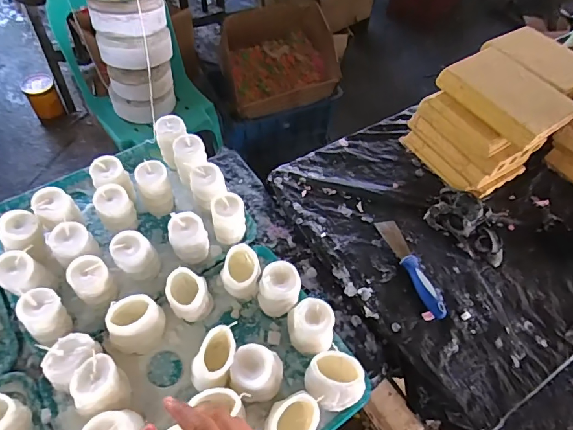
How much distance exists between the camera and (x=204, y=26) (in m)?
2.32

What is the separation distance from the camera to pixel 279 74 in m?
1.80

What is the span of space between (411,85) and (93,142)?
5.104 feet

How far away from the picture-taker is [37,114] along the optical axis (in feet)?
6.12

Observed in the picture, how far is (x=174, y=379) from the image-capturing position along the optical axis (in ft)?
2.31

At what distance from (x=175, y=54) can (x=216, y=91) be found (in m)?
0.29

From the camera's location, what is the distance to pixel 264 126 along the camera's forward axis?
5.511 feet

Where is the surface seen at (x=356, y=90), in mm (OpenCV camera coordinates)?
(376, -663, 2314)

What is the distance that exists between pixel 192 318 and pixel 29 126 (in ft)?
5.39

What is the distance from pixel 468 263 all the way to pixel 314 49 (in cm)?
122.4

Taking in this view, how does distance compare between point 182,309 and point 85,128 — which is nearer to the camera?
point 182,309

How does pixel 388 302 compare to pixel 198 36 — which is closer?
pixel 388 302

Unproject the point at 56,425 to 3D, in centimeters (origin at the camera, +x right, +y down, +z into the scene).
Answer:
(-34.2, 31.3, 64.5)

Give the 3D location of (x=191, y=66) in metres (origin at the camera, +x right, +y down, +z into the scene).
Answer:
(-0.378, -0.591, 1.722)

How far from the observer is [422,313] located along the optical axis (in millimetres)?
749

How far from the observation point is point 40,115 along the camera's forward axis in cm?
187.2

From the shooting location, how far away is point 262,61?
178.0cm

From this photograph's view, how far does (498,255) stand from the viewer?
814 mm

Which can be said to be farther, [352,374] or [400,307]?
[400,307]

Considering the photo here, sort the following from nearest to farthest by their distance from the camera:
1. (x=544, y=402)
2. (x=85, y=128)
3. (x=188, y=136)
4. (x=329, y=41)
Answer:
1. (x=188, y=136)
2. (x=544, y=402)
3. (x=329, y=41)
4. (x=85, y=128)

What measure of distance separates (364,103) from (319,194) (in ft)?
5.11

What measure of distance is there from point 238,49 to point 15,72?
47.32 inches

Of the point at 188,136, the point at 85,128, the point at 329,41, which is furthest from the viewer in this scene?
the point at 85,128
